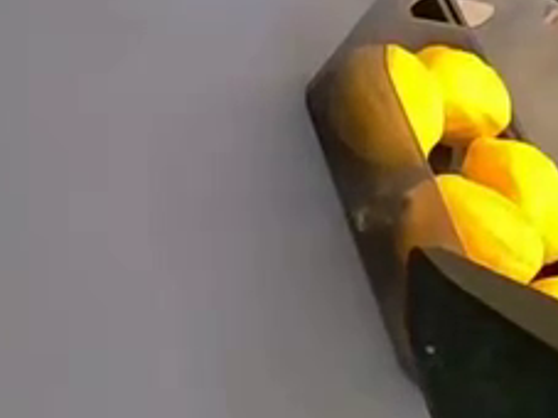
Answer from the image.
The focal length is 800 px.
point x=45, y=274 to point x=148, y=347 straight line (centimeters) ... 5.0
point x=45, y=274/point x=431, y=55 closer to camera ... point x=45, y=274
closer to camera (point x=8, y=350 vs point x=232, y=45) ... point x=8, y=350
